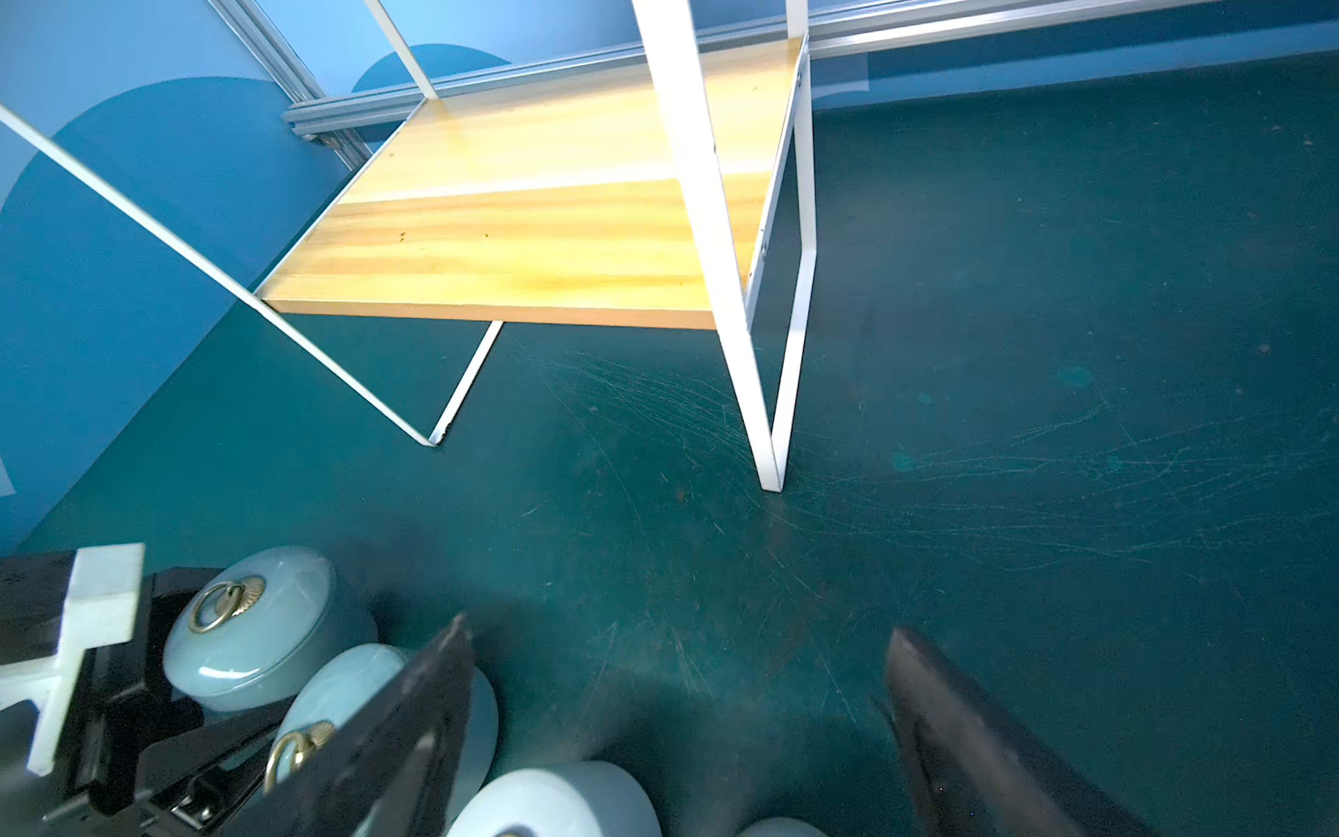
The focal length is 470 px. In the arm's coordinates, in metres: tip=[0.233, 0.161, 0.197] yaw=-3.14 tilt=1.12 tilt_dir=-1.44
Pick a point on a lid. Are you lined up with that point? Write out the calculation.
Lid: pixel (220, 655)
Spot straight below the gripper: (763, 735)
Offset right in the image: about -0.264 m
Offset up in the image: about 0.027 m
Image right, in the arm's axes = (cos(yaw), sin(yaw)) = (cos(-3.14), sin(-3.14)) = (-1.000, -0.002)
Image up, in the arm's axes = (-sin(yaw), cos(yaw)) = (0.002, -1.000)
Move = offset right * image right + offset up * image up = -0.264 * (-1.000, -0.002) + 0.027 * (0.002, -1.000) = (0.264, -0.026) m
Target = tip + move = (0.233, 0.161) + (0.264, -0.026) = (0.497, 0.135) m
Distance to move = sqrt(0.264^2 + (-0.026)^2) = 0.265 m
Lined up (within 0.02 m)? 0.265 >= 0.02, so no
